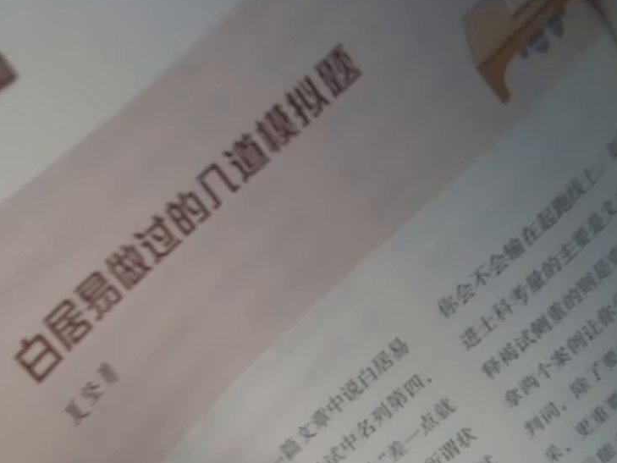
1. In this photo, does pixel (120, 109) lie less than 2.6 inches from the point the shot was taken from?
No
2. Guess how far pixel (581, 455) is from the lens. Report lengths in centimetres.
12.6 centimetres
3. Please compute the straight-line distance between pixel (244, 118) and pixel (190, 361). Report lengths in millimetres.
41 millimetres
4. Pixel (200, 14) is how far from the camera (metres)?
0.097 metres
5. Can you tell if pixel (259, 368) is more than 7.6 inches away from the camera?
No
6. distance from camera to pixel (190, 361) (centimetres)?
10.0 centimetres
